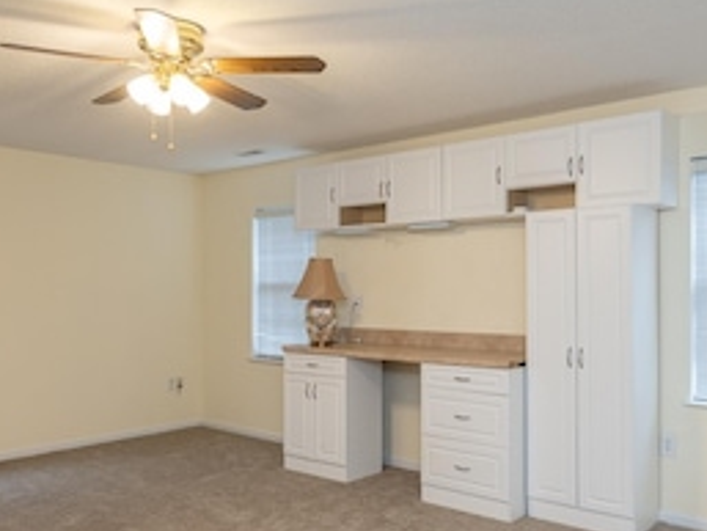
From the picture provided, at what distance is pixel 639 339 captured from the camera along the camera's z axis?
13.1 ft

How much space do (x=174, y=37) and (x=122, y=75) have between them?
3.70ft

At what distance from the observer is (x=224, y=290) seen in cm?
680

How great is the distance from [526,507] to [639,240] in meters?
1.72

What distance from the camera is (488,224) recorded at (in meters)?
5.02

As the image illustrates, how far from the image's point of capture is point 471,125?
16.5ft

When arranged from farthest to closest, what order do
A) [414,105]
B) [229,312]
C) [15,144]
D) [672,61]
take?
1. [229,312]
2. [15,144]
3. [414,105]
4. [672,61]

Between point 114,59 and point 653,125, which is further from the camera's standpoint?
point 653,125

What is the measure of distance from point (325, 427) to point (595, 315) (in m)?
2.11

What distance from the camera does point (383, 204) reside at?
5.35 metres

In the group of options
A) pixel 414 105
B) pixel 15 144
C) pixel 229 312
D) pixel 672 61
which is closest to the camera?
pixel 672 61

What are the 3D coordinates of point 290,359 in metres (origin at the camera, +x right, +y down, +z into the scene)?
(-0.50, 0.72, 5.33)

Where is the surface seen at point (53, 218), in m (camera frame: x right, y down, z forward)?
(-2.54, -0.39, 5.81)

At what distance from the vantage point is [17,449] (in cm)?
553

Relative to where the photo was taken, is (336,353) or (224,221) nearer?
(336,353)

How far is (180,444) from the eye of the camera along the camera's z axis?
6063 millimetres

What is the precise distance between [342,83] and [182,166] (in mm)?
3019

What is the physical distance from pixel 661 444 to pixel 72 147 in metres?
4.71

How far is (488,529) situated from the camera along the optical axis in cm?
401

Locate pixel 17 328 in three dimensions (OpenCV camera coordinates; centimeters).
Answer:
(-274, 52, 556)

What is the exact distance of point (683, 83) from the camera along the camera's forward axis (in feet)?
13.4

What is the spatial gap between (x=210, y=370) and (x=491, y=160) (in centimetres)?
366

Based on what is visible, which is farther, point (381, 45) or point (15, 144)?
point (15, 144)
